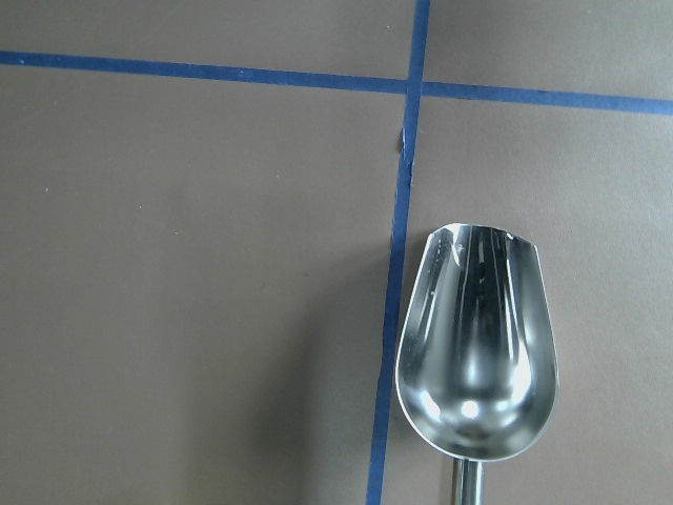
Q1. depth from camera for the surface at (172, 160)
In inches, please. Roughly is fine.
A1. around 14 in

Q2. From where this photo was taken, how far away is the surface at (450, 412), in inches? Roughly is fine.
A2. around 12 in

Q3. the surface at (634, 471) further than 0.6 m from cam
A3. no

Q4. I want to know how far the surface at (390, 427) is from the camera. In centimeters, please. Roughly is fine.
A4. around 33 cm

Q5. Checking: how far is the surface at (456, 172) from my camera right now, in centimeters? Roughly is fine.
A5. around 33 cm

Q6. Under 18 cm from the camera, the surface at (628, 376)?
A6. no

